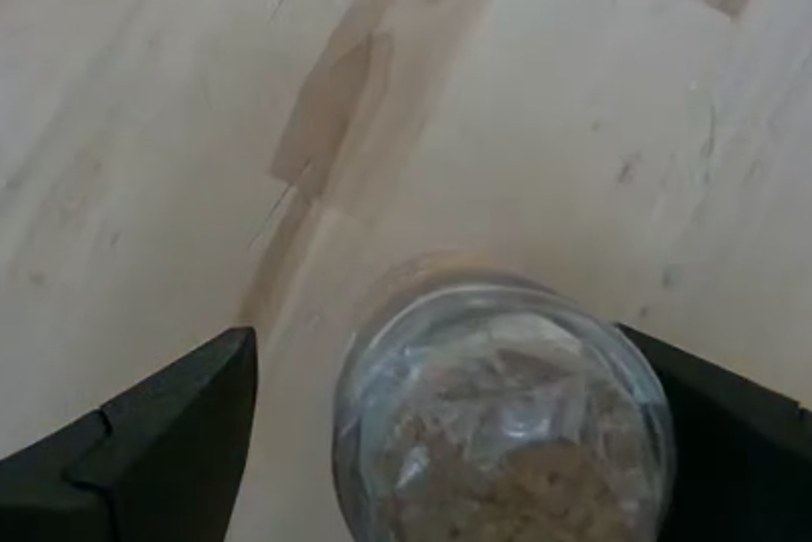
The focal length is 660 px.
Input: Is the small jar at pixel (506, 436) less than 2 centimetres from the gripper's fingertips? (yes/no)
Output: no
